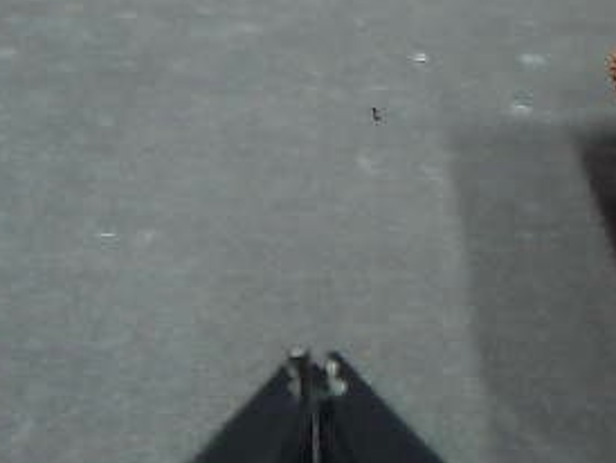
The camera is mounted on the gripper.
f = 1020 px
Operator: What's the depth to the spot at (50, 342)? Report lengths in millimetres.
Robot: 352 millimetres
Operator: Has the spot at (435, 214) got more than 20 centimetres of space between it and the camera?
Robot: Yes
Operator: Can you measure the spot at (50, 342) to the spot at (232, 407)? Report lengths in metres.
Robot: 0.071 metres
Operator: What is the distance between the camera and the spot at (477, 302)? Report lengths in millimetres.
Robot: 379 millimetres
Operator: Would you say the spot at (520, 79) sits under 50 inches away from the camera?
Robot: Yes
